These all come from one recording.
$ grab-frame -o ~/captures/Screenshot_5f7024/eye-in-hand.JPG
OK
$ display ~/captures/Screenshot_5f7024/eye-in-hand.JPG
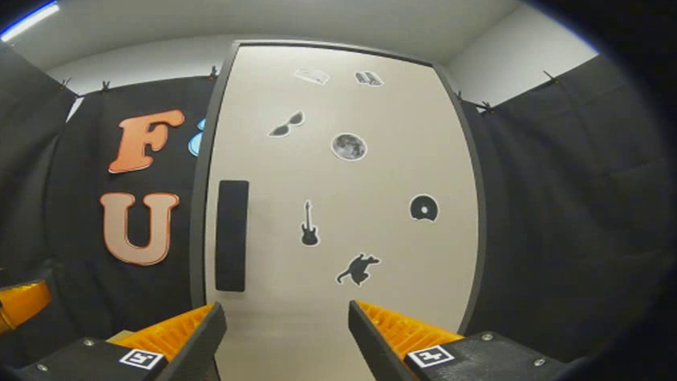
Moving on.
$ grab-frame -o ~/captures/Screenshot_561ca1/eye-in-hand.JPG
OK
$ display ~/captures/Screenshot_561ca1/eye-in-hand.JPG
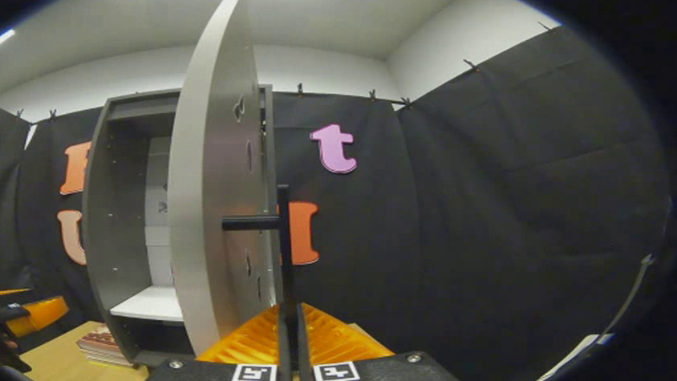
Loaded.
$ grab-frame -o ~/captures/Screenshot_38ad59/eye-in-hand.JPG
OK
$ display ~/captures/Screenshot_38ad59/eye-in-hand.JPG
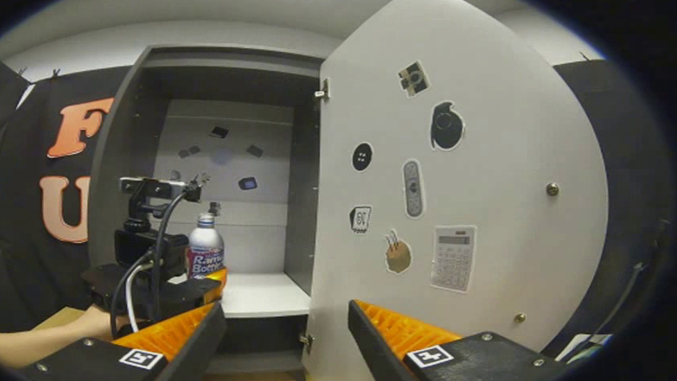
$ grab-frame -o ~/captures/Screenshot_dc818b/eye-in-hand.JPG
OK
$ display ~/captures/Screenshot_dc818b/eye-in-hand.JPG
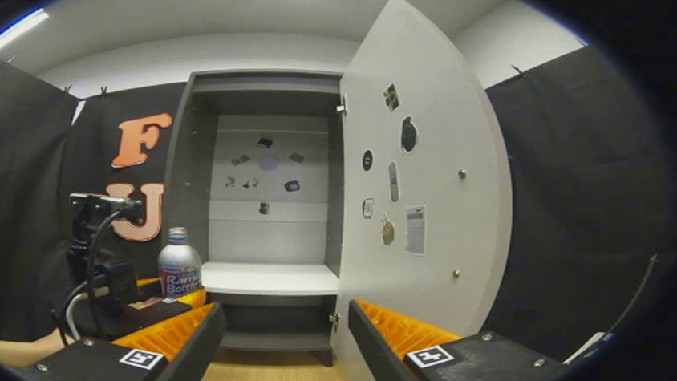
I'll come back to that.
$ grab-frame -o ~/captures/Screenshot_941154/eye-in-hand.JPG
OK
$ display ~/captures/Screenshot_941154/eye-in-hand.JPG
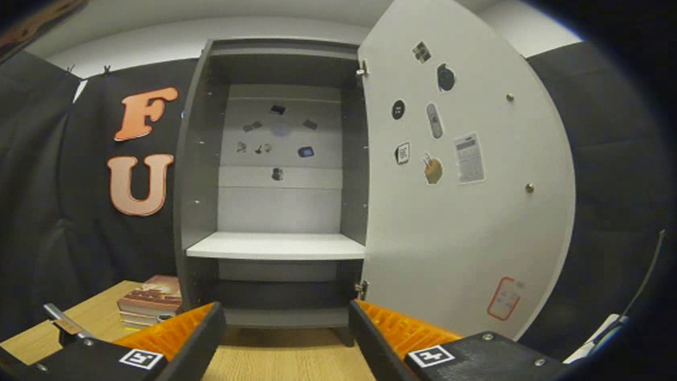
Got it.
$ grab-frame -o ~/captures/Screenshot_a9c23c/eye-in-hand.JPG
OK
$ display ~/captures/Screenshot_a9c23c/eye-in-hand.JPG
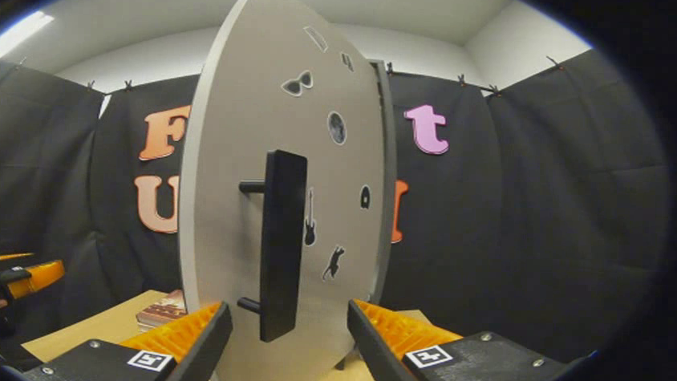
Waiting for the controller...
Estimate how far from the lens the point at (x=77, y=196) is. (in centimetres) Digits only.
74.2
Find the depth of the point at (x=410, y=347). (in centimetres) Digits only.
8.8
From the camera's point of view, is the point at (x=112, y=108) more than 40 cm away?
Yes.
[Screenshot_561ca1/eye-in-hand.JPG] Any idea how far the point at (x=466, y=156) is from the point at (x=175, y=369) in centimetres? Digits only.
122.9
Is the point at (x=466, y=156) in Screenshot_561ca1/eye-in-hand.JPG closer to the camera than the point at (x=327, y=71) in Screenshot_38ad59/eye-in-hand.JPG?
No.
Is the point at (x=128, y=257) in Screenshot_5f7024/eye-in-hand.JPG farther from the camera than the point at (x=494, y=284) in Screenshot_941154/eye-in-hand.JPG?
Yes.
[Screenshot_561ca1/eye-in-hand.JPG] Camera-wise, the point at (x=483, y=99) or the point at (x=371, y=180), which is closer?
point at (x=483, y=99)
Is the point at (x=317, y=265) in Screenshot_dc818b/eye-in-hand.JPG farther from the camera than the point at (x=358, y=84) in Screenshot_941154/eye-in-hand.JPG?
Yes.
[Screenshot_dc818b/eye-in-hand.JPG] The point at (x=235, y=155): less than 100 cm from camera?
Yes.
